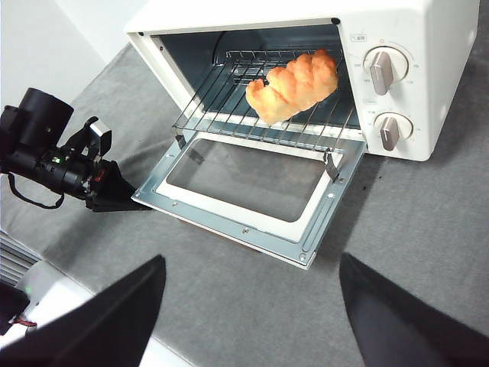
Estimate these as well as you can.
> so is the bread @ (298, 86) left of the tool tip or what
True or false?
false
> so is the oven left of the tool tip or what
True or false?
false
> Ignoring left-right and up-down, how far ahead of the fingers along the tool axis is the oven in cm? Just the number.
33.5
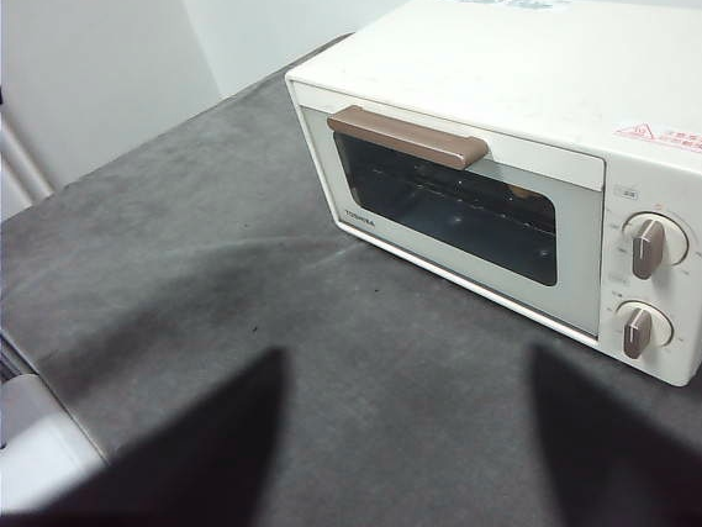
> so is the handle @ (453, 151) left of the tool tip or what
True or false?
false
> Ignoring left-right and up-down, how far ahead of the fingers along the tool axis is the handle @ (453, 151) in cm? Just the number.
25.4
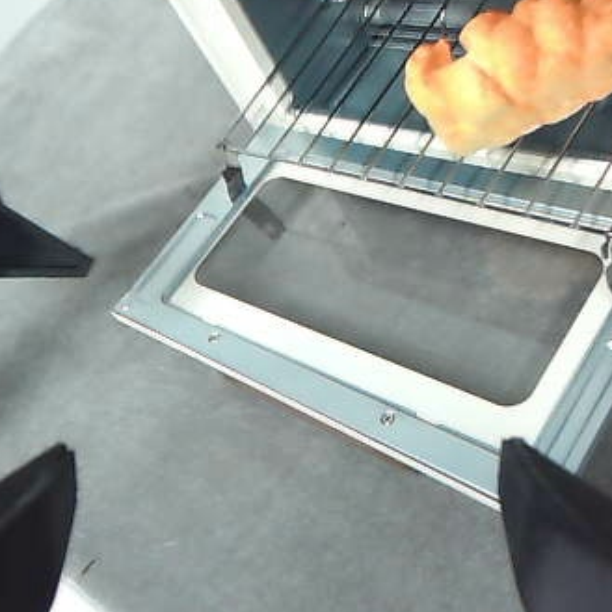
> so is the oven left of the tool tip or what
True or false?
false
> Ignoring left-right and up-down, how far ahead of the fingers along the tool axis is the bread in cm? Just the number.
27.0
